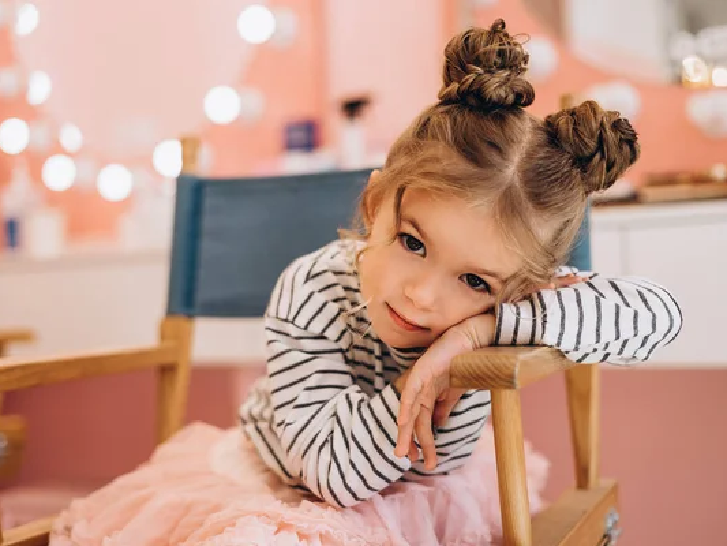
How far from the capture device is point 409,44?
5.71 ft

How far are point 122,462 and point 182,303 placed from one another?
1.20 meters

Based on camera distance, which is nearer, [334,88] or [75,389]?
[334,88]

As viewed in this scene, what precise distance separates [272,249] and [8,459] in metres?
0.75

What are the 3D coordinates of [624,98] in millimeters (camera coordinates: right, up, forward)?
(506, 338, 1536)

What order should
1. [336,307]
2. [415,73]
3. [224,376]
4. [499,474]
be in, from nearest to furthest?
[499,474] → [336,307] → [415,73] → [224,376]

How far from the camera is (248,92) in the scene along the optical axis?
1.95 m

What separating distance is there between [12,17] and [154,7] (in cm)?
46

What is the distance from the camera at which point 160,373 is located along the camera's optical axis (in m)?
1.16

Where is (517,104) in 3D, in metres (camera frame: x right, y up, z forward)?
(0.13, 0.14, 0.67)

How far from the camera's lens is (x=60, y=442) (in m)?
2.30

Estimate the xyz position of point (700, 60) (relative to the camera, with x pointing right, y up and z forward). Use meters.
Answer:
(0.63, 0.40, 1.49)

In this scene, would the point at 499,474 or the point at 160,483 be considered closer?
the point at 499,474

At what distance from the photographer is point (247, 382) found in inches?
79.9

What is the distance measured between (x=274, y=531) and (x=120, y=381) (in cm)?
168

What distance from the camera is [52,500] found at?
6.27 ft

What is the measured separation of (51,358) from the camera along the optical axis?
90 centimetres

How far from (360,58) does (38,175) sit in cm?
104

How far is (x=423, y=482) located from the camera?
838 mm

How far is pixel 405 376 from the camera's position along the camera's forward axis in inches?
27.2

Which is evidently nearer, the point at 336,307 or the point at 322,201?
the point at 336,307

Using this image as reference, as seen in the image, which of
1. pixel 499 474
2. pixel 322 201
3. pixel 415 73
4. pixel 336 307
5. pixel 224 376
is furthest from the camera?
pixel 224 376

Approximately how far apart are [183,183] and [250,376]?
900mm
